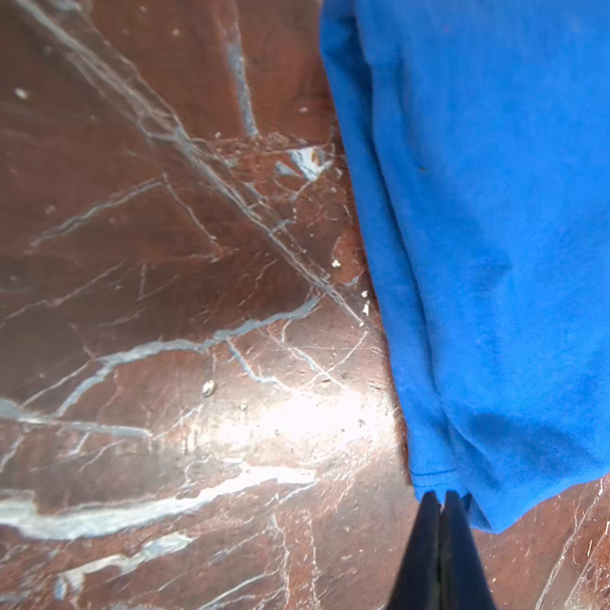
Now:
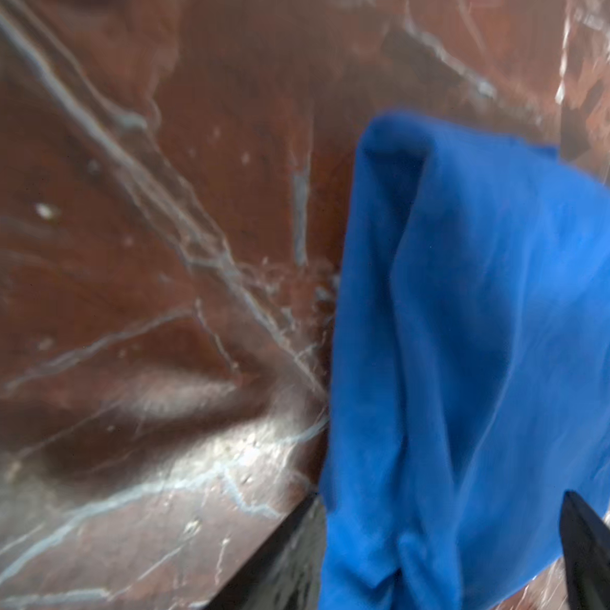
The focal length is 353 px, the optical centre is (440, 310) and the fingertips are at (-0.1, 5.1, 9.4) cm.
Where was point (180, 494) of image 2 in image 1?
[192, 355]
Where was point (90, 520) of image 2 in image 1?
[122, 367]
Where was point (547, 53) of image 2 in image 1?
out of view
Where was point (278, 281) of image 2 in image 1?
[235, 155]
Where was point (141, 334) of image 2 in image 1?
[124, 204]
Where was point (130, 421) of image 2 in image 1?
[133, 283]
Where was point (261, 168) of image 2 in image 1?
[193, 41]
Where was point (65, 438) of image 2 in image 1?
[85, 293]
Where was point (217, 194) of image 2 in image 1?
[158, 70]
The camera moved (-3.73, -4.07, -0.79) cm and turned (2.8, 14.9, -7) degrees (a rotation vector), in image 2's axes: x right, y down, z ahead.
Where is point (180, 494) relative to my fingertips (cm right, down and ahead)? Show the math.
Same point in image 1: (192, 355)
Lens distortion: small
Without the rotation = (192, 355) rotated by (-2.8, -14.9, 7) degrees = (11, 342)
Parallax in x = 11 - 180 = -169 px
Pixels from centre = 11 - 440 = -429 px
Depth = (focal length * move right - pixels from centre * move ahead) / parallax = (353 * (-3.73) - (-429) * (-0.79)) / (-169) = (-1316.69 - 338.91) / (-169) = -1655.6 / (-169) = 9.8 cm
Right of the camera ~ -7.3 cm
Down from the camera ~ 4.8 cm
Offset = (right, down, depth) - fingertips = (-7.3, 4.8, 9.8) - (-0.1, 5.1, 9.4) = (-7.2, -0.3, 0.4) cm
If I closed now, would that point be between the fingertips? no
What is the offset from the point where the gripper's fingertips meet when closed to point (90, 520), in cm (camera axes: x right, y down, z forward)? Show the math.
Same point in image 1: (122, 367)
Lens distortion: small
Without the rotation = (122, 367) rotated by (-2.8, -14.9, 7) degrees = (-115, 348)
Parallax in x = -115 - 90 = -205 px
Pixels from centre = -115 - 440 = -555 px
Depth = (focal length * move right - pixels from centre * move ahead) / parallax = (353 * (-3.73) - (-555) * (-0.79)) / (-205) = (-1316.69 - 438.45) / (-205) = -1755.14 / (-205) = 8.6 cm
Right of the camera ~ -8.6 cm
Down from the camera ~ 4.8 cm
Offset = (right, down, depth) - fingertips = (-8.6, 4.8, 8.6) - (-0.1, 5.1, 9.4) = (-8.5, -0.3, -0.8) cm
If I closed now, would that point be between the fingertips? no
